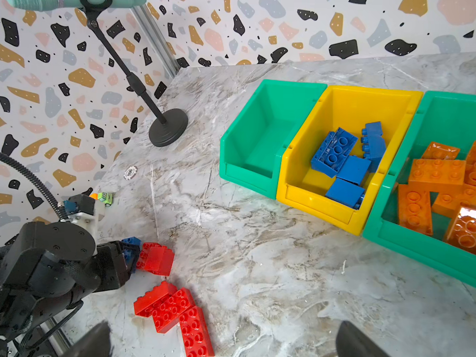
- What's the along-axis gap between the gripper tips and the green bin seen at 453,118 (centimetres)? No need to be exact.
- 23 cm
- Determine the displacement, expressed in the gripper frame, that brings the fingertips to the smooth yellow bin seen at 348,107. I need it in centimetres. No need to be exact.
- 19 cm right; 5 cm up; 31 cm forward
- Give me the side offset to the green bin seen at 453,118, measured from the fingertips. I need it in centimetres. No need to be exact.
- 28 cm right
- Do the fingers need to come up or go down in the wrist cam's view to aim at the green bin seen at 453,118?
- up
